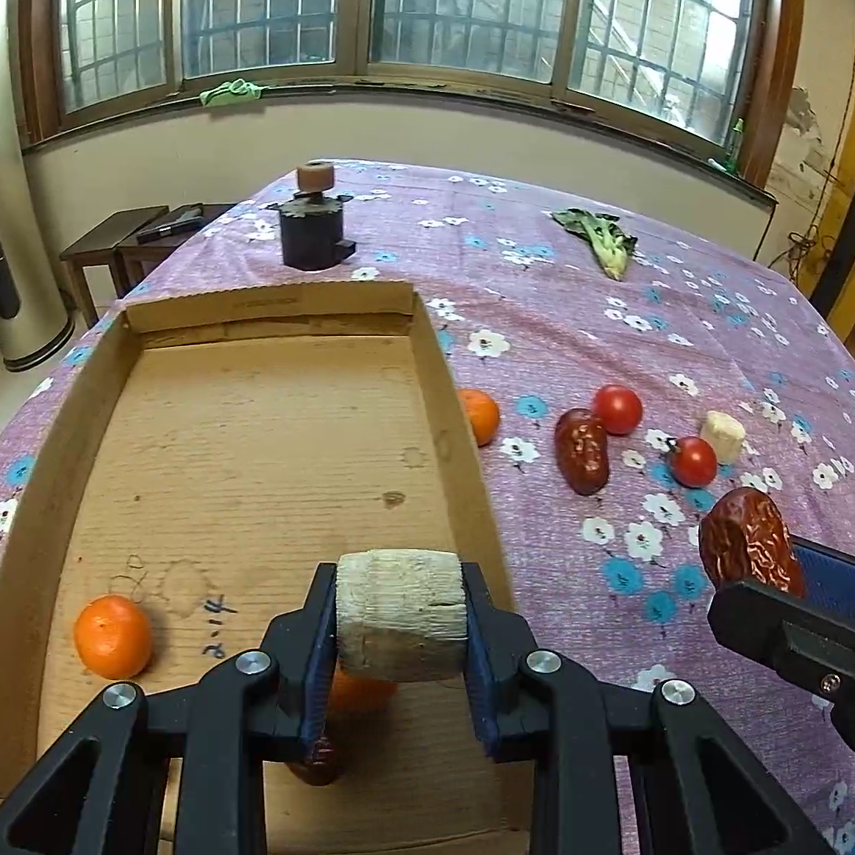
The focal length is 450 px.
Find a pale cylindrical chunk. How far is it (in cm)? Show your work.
Pixel: (401, 599)
Opposite edges: (337, 615), (465, 615)
Span in the image = 465 − 337 = 128 px
True span ≈ 2.9 cm
Depth = focal length × true span ÷ span in the image = 450 × 2.9 ÷ 128 = 10.2 cm
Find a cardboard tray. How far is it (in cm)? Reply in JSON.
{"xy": [229, 443], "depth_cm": 23.0}
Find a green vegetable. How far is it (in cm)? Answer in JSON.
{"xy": [600, 231], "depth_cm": 46.8}
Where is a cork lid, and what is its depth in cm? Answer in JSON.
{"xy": [315, 178], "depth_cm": 32.3}
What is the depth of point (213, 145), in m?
1.128
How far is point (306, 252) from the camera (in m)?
0.357
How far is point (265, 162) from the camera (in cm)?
117.0
